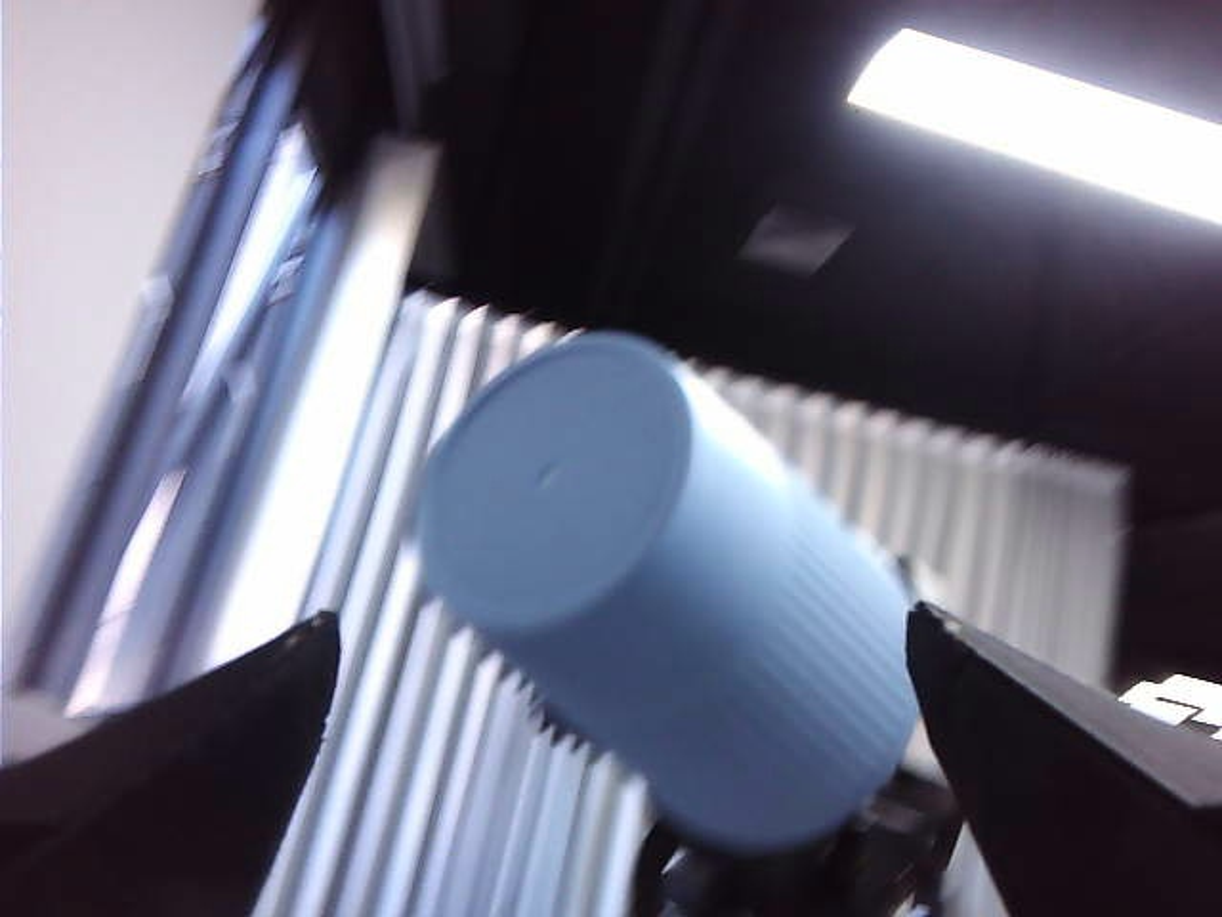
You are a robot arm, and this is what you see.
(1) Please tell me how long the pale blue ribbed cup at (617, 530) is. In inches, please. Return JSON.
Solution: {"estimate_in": 4.8}
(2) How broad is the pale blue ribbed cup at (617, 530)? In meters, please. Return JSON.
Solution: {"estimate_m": 0.073}
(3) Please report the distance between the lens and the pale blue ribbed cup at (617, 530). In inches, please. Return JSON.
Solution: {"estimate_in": 6.5}
